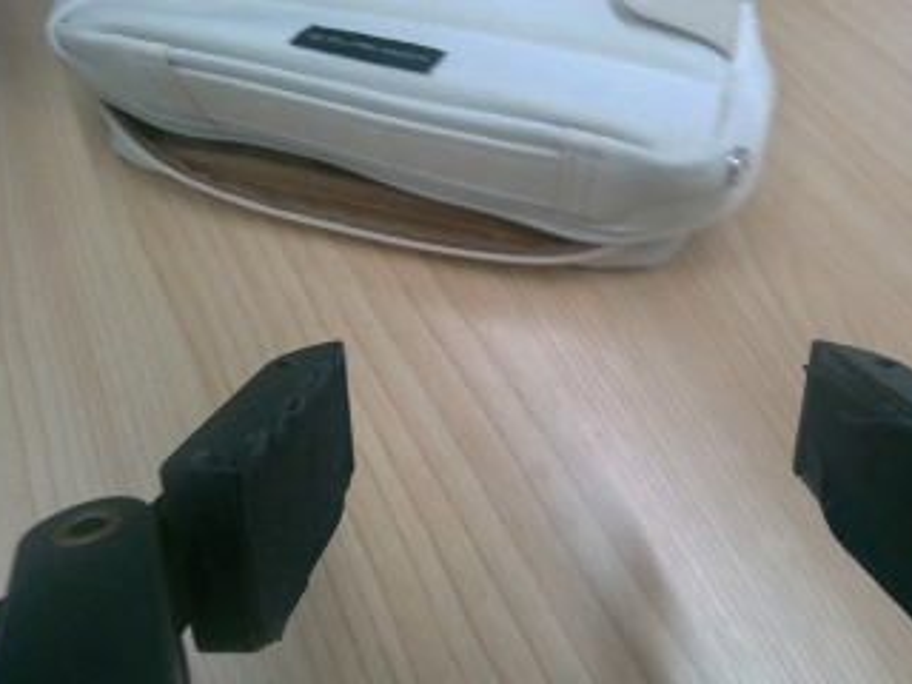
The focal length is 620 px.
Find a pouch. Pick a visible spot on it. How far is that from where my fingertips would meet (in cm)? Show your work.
Where the fingertips would meet: pixel (569, 377), depth ≈ 11.2 cm
Pouch: pixel (446, 98), depth ≈ 16.4 cm
Forward = object depth − fingertip depth = 16.4 − 11.2 = 5.2 cm
Right of the fingertips ≈ -2.8 cm
Down from the fingertips ≈ -7.1 cm
Distance = √(forward² + right² + down²) = √(5.2² + (-2.8)² + (-7.1)²) = 9.2 cm
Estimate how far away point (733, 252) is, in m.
0.200
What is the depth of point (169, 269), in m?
0.196
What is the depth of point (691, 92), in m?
0.174
